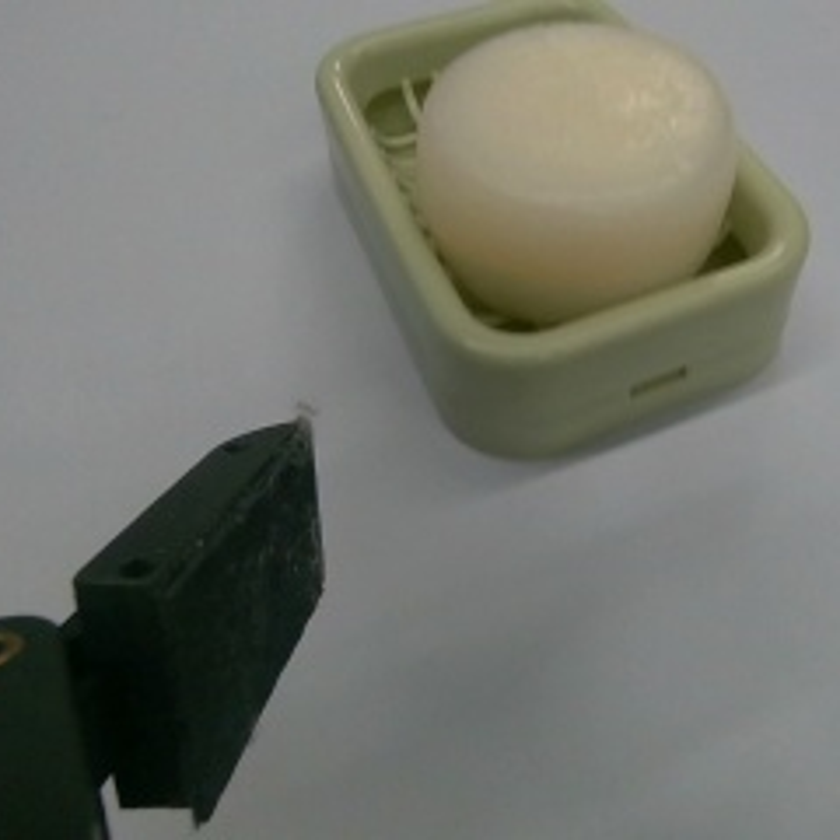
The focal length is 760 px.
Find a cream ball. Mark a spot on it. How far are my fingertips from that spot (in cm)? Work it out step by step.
Where the fingertips would meet: at (590, 470), depth ≈ 11.4 cm
Cream ball: at (579, 145), depth ≈ 14.5 cm
Forward = object depth − fingertip depth = 14.5 − 11.4 = 3.1 cm
Right of the fingertips ≈ 0.1 cm
Down from the fingertips ≈ -6.0 cm
Distance = √(forward² + right² + down²) = √(3.1² + 0.1² + (-6.0)²) = 6.8 cm
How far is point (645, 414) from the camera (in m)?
0.17
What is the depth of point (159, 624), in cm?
6.4
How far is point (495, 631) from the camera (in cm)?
14.6
